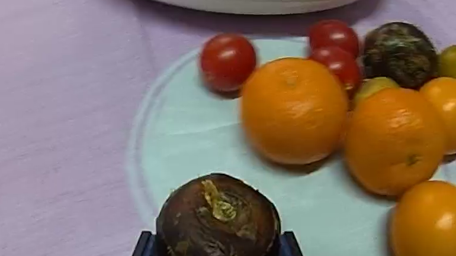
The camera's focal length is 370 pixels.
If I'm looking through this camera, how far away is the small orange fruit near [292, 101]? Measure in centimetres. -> 13.5 centimetres
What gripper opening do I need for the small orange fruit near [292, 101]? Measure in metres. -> 0.043 metres
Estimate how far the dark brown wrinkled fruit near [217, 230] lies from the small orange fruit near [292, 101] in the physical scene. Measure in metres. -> 0.058 metres
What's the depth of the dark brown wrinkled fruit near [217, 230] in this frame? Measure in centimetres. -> 10.9 centimetres
